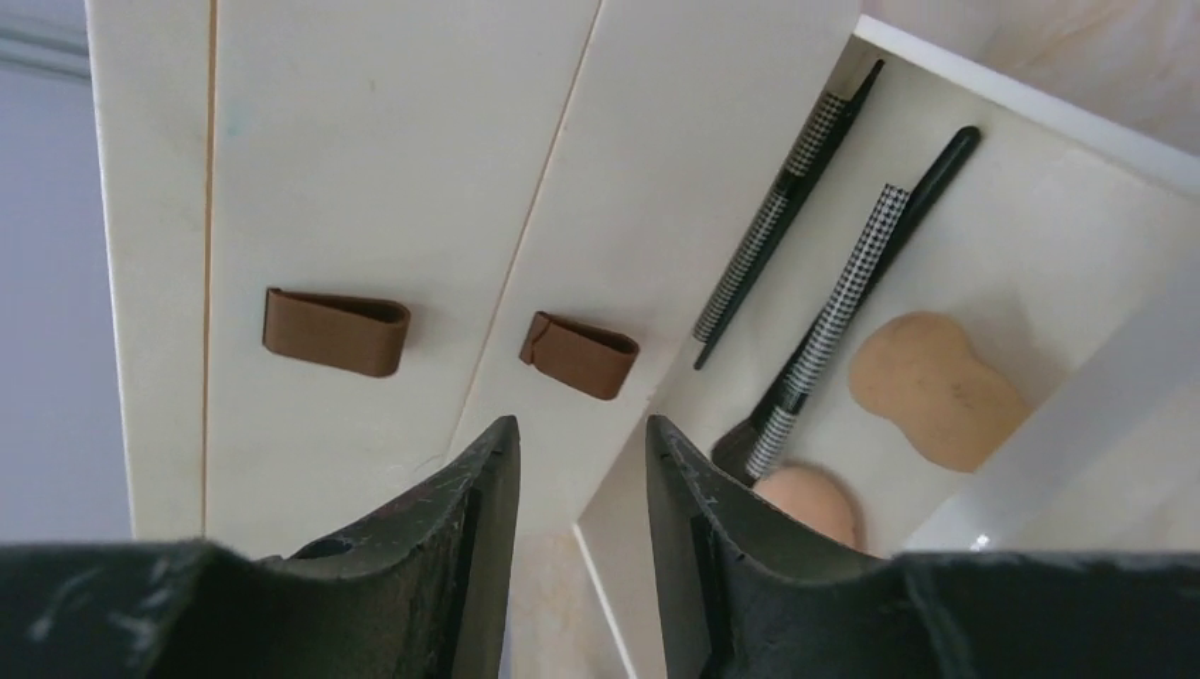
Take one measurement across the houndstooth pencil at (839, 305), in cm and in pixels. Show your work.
True span ≈ 13.5 cm
Edges: (751, 476), (900, 188)
Span in pixels = sqrt((900 - 751)^2 + (476 - 188)^2) = 324 px
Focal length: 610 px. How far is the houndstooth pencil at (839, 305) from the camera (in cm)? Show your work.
Depth = focal length * true span / span in pixels = 610 * 13.5 / 324 = 25.4 cm
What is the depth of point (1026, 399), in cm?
18.8
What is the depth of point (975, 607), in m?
0.032
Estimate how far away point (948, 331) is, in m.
0.187
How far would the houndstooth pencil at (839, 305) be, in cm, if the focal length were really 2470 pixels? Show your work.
Depth = focal length * true span / span in pixels = 2470 * 13.5 / 324 = 102.9 cm
